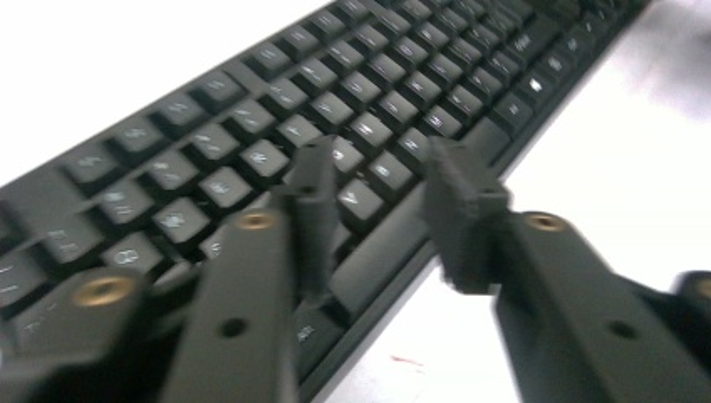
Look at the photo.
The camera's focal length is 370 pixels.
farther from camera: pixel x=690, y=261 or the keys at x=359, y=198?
pixel x=690, y=261
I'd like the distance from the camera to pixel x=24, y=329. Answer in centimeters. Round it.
10
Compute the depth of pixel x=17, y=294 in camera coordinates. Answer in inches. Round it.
4
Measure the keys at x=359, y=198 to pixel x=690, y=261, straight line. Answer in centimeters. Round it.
16
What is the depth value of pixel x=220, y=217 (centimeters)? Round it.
13
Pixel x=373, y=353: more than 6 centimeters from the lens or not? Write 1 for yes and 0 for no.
1
